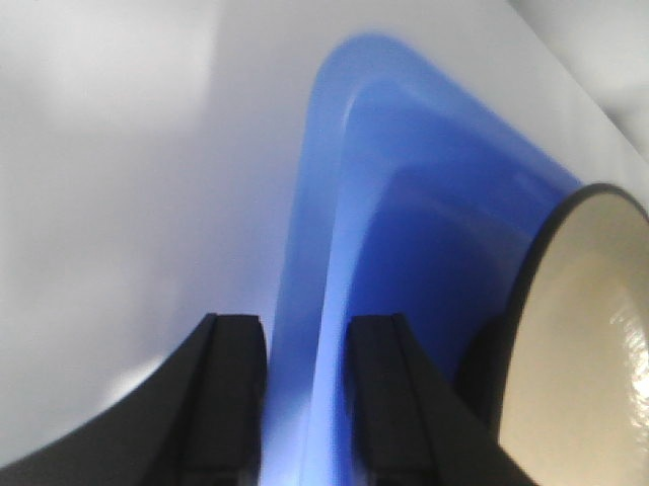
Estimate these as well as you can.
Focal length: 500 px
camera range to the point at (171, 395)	7.6 centimetres
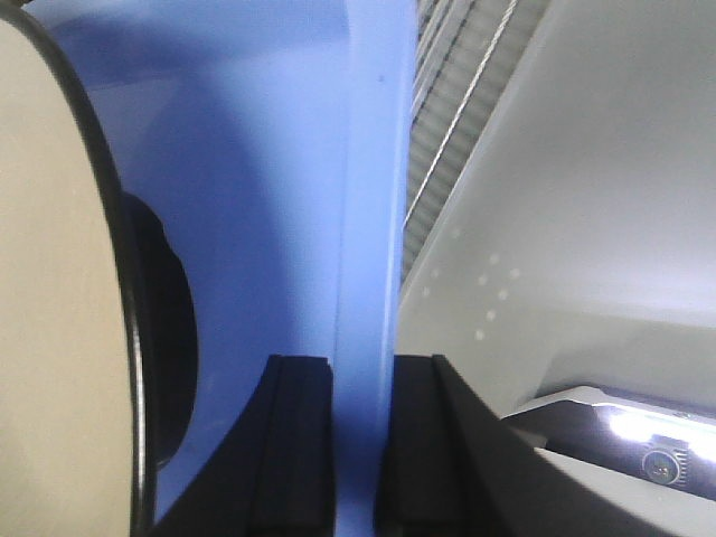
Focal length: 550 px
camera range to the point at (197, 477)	7.8 centimetres
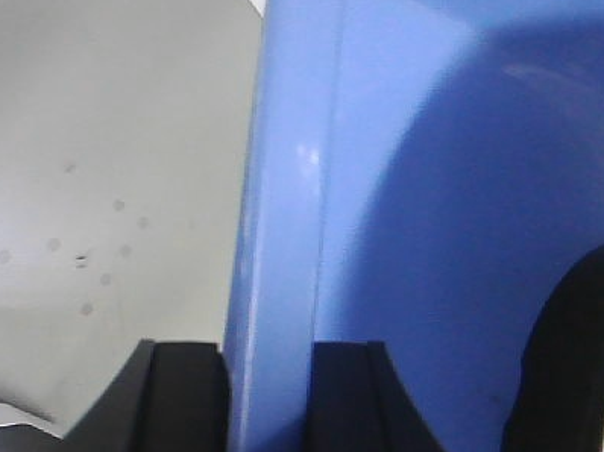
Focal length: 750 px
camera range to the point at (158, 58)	120.0 centimetres
